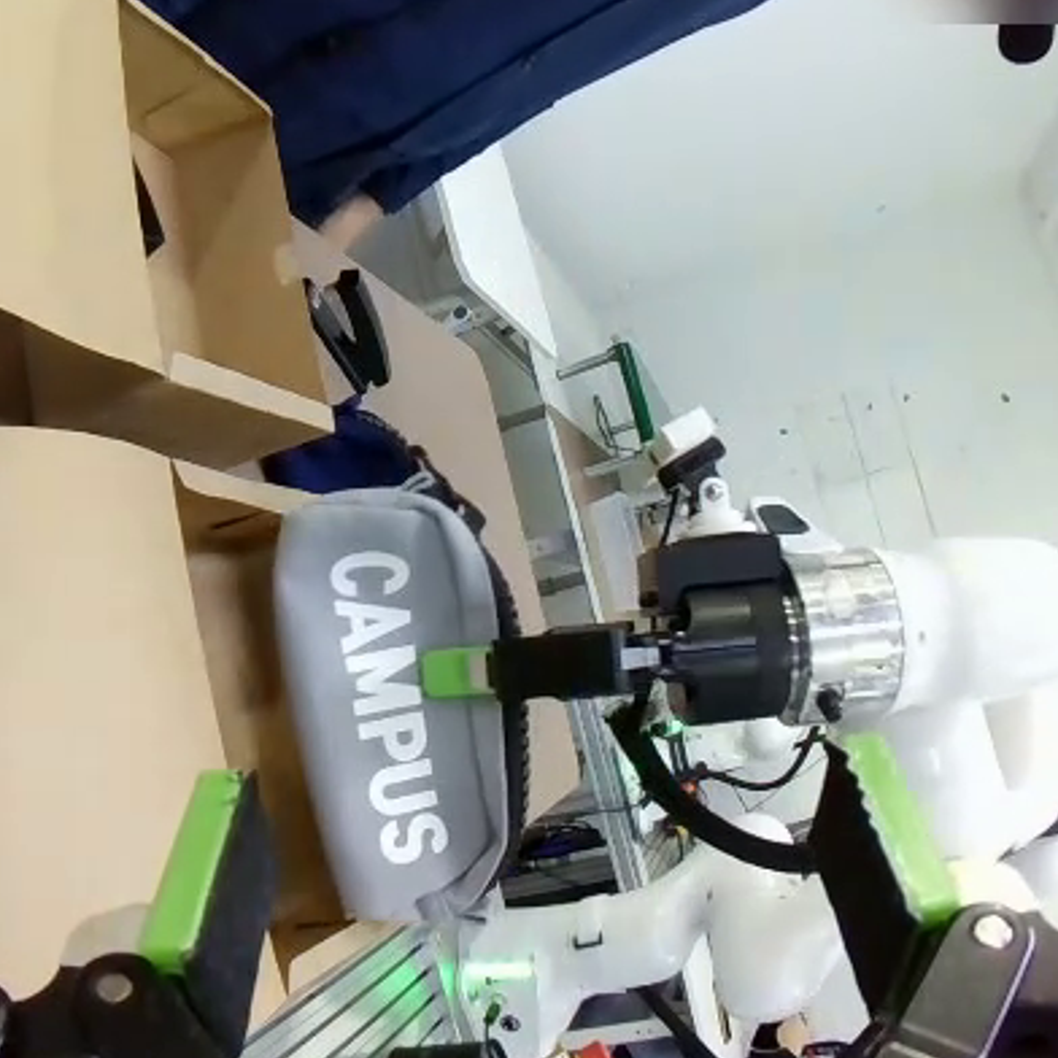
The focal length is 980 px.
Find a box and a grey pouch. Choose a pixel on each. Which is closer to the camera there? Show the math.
Box: at (31, 79), depth ≈ 34.3 cm
Grey pouch: at (384, 578), depth ≈ 45.7 cm
Depths: 34.3 < 45.7
Closer to the camera: box
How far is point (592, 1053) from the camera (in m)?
1.113
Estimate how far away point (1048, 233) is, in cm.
345.8
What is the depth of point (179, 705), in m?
0.378
